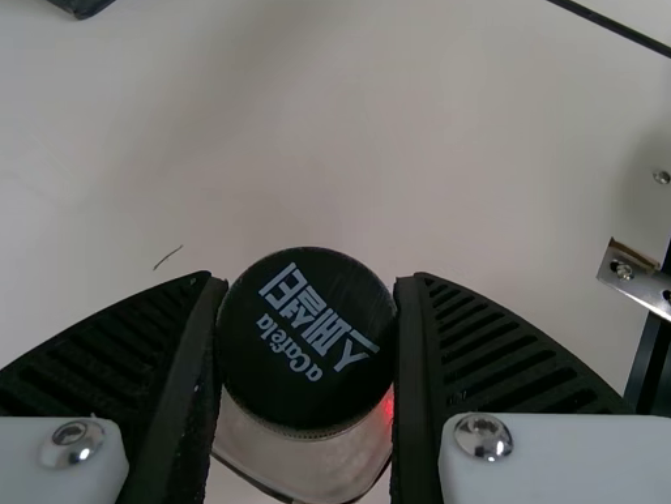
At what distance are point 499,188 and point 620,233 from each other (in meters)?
0.093

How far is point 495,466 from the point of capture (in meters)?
0.064

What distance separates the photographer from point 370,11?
42.6cm

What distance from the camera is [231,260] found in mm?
313

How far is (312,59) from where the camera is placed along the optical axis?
1.292 feet

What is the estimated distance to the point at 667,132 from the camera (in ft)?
1.337

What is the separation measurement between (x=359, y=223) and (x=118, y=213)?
15.2 cm

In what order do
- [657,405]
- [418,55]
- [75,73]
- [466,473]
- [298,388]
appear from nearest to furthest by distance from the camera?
[466,473]
[298,388]
[657,405]
[75,73]
[418,55]

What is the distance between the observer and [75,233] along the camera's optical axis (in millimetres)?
310

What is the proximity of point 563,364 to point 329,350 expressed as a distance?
45 millimetres

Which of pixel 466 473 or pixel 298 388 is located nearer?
pixel 466 473

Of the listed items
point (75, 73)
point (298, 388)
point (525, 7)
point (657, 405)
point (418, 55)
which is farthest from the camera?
point (525, 7)

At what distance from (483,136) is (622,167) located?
0.366 feet

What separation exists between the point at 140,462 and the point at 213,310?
42mm

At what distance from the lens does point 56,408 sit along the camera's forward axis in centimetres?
8.1

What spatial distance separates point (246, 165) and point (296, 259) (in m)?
0.243

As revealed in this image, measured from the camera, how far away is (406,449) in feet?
0.249

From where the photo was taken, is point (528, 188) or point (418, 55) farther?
point (418, 55)

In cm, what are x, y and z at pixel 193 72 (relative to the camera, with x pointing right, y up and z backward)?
(-10.5, 13.3, -37.4)

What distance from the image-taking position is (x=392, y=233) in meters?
0.335

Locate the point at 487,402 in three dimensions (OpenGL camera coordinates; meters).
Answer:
(0.024, -0.024, -0.081)

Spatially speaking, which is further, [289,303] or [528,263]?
[528,263]

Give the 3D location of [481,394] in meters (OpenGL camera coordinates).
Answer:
(0.024, -0.024, -0.084)
